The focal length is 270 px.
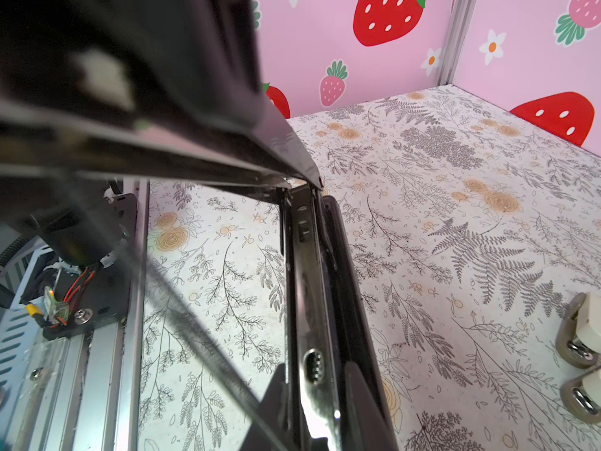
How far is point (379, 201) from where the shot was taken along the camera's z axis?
1.276ft

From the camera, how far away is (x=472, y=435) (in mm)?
200

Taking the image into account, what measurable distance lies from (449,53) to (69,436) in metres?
0.912

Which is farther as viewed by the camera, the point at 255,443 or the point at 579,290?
the point at 579,290

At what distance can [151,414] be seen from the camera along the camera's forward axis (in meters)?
0.232

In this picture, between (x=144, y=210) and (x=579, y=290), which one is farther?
(x=144, y=210)

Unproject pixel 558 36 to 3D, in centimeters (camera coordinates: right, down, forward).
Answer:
(47.8, -32.7, 47.4)

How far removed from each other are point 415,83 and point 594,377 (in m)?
0.706

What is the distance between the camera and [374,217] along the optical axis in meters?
0.367

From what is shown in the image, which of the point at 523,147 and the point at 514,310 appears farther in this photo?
the point at 523,147

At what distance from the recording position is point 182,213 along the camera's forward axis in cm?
39.8

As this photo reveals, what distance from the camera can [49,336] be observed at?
0.277 metres

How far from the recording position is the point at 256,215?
15.13 inches

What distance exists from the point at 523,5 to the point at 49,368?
0.893 metres

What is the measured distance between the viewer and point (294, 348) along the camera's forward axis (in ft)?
0.296

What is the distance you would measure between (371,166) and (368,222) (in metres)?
0.128

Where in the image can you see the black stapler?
(310, 283)

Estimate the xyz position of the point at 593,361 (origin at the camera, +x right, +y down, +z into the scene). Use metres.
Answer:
(0.250, 0.108, 0.218)
